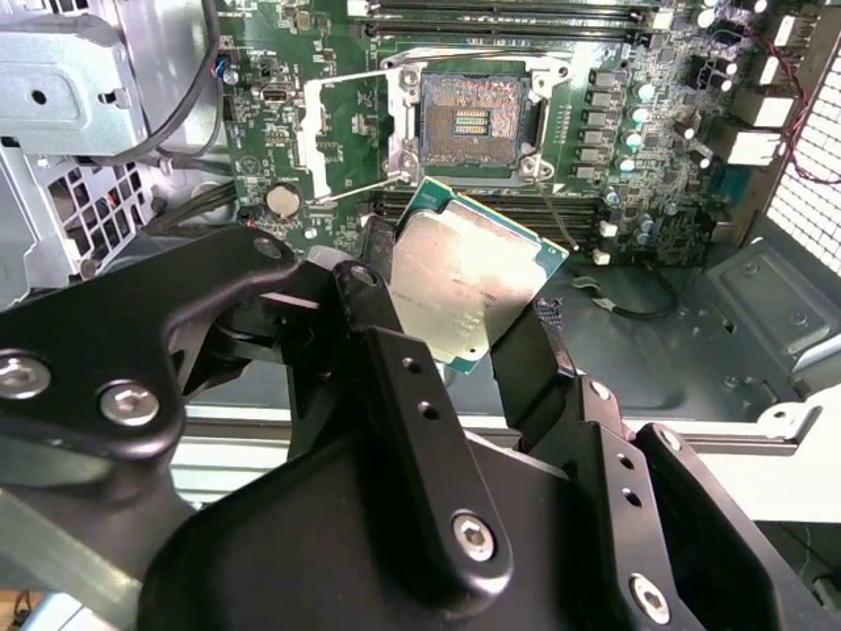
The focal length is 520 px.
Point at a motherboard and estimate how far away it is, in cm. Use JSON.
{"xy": [611, 125], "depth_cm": 29.5}
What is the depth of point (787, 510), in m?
0.258
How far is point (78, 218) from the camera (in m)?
0.269
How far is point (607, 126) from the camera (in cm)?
29.5
